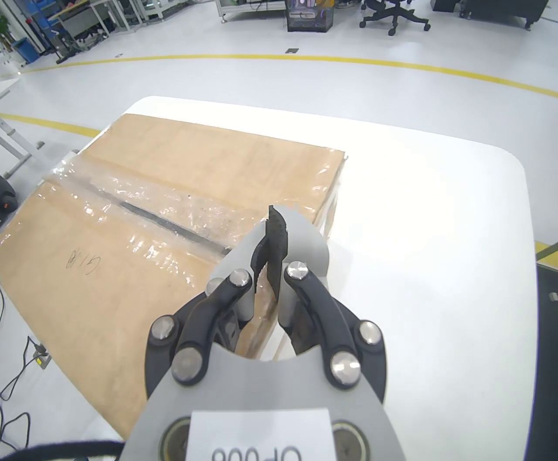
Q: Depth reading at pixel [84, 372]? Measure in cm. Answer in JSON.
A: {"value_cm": 12.4}
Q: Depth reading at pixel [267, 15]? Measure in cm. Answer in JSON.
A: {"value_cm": 262.6}
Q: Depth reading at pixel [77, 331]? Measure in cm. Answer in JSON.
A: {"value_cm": 13.9}
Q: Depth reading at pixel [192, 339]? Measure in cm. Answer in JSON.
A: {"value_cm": 6.2}
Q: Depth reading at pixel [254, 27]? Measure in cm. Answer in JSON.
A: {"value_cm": 247.0}
